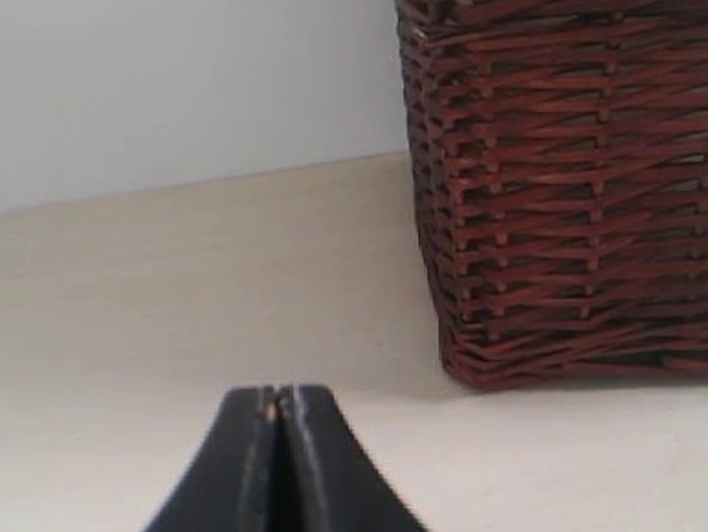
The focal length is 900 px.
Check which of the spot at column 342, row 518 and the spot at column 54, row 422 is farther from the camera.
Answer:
the spot at column 54, row 422
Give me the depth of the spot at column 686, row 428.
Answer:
18.2 in
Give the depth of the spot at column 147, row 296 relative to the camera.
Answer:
23.0 in
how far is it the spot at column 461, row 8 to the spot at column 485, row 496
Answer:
8.8 in
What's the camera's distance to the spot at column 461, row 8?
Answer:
13.9 in
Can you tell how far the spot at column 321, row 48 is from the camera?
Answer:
25.7 in
